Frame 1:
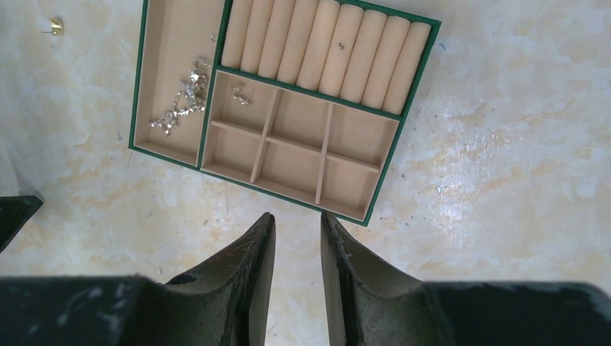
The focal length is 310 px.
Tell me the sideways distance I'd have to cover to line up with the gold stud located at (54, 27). 22 centimeters left.
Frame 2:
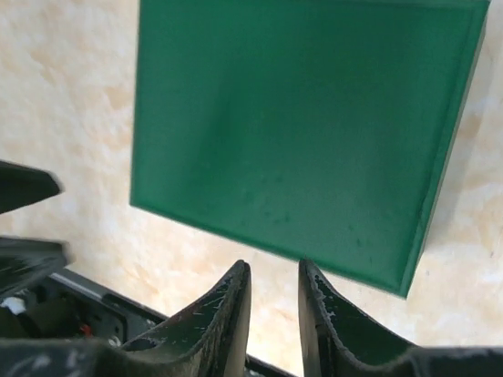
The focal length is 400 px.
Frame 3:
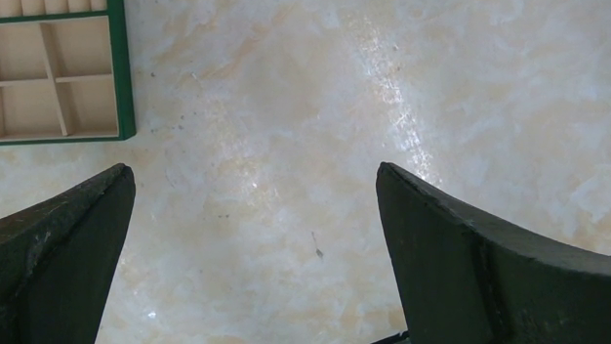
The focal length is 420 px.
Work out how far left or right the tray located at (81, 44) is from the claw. It's 13 centimeters left.
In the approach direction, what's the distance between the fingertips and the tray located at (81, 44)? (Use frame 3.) 15 centimeters in the pointing direction.
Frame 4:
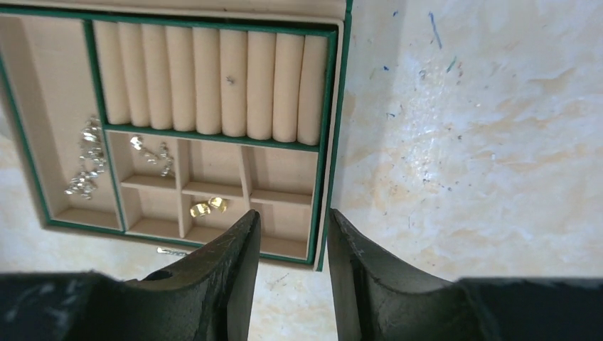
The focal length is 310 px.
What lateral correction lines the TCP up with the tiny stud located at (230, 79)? Close to 4 centimeters left.
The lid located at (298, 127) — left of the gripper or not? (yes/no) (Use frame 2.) No
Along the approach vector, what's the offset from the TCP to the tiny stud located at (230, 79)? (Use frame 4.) Close to 8 centimeters.
